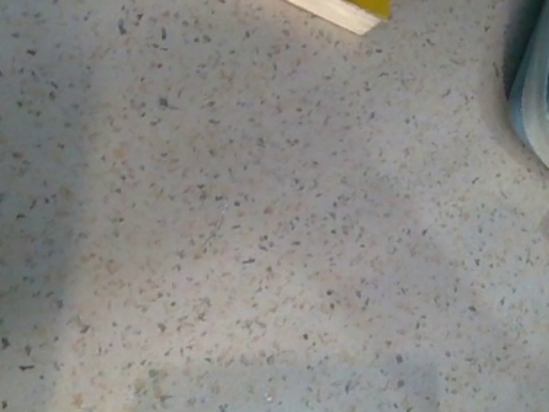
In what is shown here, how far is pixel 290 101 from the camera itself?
0.793 feet

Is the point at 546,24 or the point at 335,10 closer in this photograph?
the point at 335,10

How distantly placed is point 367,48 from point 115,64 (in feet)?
0.395

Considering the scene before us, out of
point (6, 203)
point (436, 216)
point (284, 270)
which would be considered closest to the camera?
point (6, 203)

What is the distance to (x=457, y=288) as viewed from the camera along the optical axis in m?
0.265

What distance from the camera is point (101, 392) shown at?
18.3 centimetres

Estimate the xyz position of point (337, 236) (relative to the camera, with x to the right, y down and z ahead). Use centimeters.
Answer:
(2.6, 1.3, 23.9)

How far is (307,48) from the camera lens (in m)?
0.252

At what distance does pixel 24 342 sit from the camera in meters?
0.176

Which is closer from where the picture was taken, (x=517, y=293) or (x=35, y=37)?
(x=35, y=37)

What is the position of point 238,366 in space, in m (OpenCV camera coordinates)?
(-0.013, 0.059, 0.207)

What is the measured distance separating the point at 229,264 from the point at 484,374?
0.137 metres

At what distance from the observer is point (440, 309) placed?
0.846 ft

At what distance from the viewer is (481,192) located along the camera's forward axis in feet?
0.936

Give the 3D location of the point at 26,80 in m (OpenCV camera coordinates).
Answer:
(-0.084, -0.043, 0.192)

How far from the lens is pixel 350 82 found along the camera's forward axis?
25.9 cm

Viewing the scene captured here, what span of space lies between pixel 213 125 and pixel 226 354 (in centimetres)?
8.7

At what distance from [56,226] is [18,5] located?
0.079 m

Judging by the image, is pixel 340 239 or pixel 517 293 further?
pixel 517 293

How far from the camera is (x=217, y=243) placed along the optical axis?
213mm

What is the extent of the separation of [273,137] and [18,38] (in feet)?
0.330

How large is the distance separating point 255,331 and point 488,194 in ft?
0.482

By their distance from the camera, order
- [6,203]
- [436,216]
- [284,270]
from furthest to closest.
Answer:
[436,216] > [284,270] > [6,203]
